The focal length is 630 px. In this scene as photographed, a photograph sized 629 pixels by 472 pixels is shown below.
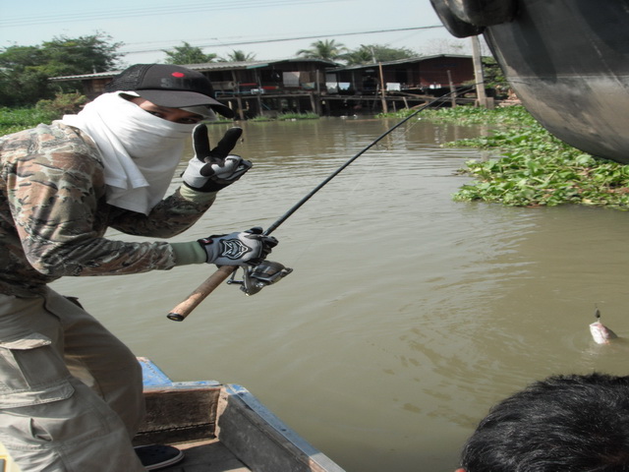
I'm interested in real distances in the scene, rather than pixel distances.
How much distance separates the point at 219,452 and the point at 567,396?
2.22 m

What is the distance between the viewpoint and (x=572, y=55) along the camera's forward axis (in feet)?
7.03

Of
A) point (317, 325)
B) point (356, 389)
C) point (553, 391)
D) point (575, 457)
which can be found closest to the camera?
point (575, 457)

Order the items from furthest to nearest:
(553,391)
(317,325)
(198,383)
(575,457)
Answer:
1. (317,325)
2. (198,383)
3. (553,391)
4. (575,457)

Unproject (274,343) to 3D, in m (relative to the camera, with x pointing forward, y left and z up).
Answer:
(4.69, 0.30, -0.81)

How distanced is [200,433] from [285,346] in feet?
4.84

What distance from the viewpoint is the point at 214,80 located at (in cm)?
4278

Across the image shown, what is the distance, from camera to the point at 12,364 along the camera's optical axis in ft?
7.05

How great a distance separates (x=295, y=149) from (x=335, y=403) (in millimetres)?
14411

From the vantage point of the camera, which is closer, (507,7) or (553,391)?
(553,391)

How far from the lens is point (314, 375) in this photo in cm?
420

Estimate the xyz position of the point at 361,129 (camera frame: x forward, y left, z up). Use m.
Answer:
(25.28, -1.88, 4.30)

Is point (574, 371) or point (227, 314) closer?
point (574, 371)

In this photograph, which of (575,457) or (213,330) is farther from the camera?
(213,330)

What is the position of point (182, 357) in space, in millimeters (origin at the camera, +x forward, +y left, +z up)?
(4590, 967, -888)

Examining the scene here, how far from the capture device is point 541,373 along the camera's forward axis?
406cm

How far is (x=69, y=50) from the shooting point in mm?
50062

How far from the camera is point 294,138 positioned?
22469mm

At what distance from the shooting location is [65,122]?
7.60 ft

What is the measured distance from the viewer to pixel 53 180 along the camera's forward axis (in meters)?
1.99

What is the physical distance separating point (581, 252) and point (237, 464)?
179 inches

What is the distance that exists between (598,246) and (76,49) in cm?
5160

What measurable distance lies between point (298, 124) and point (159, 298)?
1087 inches
